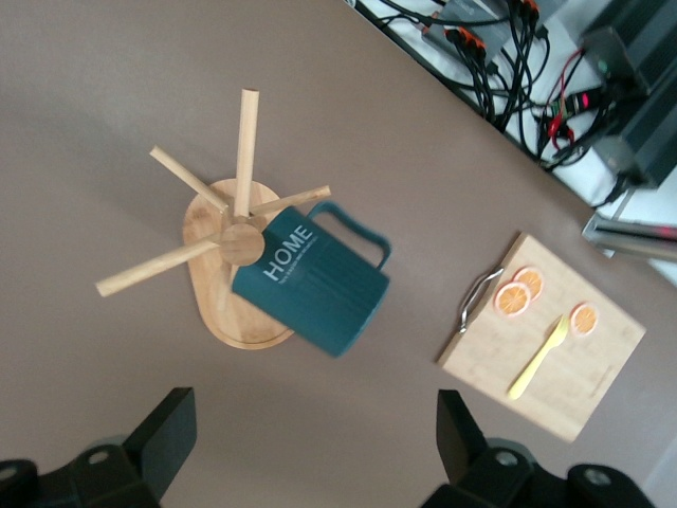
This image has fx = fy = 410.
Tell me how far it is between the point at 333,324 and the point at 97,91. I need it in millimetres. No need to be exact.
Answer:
375 mm
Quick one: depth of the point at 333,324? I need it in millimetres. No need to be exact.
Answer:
287 mm
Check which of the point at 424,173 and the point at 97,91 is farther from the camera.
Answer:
The point at 424,173
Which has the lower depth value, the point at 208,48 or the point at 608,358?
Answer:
The point at 208,48
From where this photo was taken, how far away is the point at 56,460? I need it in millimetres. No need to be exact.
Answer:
501 mm
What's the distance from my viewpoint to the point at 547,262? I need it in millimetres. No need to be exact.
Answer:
630 mm
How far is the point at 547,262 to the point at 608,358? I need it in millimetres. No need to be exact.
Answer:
235 mm
